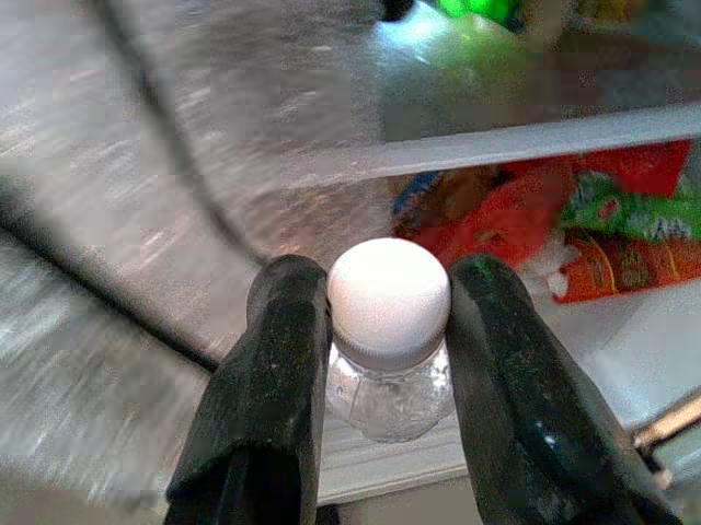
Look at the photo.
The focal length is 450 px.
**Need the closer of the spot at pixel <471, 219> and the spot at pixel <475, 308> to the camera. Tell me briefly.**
Closer: the spot at pixel <475, 308>

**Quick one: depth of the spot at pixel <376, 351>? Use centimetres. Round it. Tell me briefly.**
Looks like 9 centimetres.

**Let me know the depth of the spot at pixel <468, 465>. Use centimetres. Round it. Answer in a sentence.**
It's about 8 centimetres away.

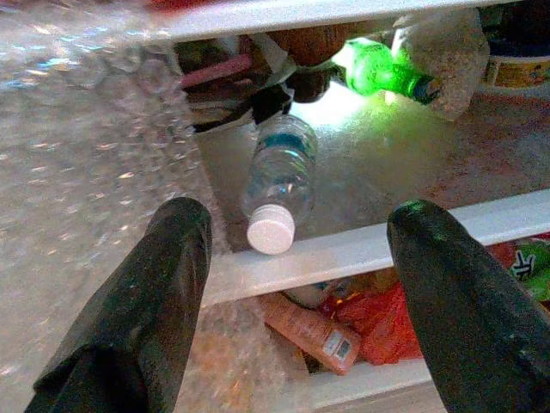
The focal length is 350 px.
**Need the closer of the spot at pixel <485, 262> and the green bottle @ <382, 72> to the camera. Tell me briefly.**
Closer: the spot at pixel <485, 262>

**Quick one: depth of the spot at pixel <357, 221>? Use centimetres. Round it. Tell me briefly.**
Looks like 36 centimetres.

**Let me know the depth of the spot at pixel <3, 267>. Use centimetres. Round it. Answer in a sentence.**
It's about 12 centimetres away.

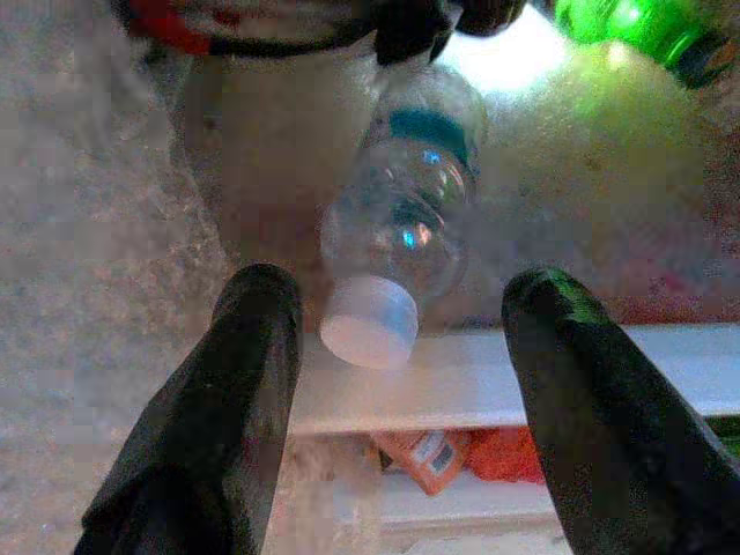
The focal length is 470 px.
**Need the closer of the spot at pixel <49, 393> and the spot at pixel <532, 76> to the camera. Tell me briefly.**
Closer: the spot at pixel <49, 393>

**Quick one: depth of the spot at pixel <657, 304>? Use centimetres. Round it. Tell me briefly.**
Looks like 29 centimetres.

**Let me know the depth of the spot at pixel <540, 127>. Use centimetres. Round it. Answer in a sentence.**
It's about 30 centimetres away.

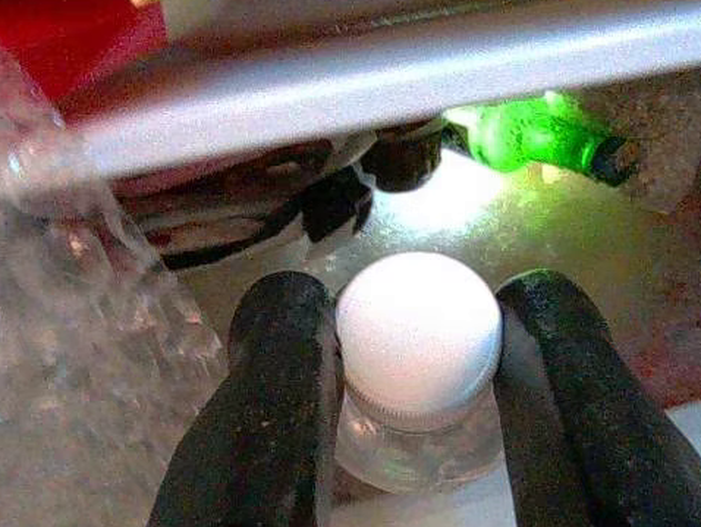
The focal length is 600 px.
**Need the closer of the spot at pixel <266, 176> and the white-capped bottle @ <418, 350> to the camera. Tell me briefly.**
Closer: the white-capped bottle @ <418, 350>

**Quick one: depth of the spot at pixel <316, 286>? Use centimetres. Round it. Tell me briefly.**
Looks like 10 centimetres.

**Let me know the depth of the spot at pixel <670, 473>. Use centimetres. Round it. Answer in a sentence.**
It's about 6 centimetres away.

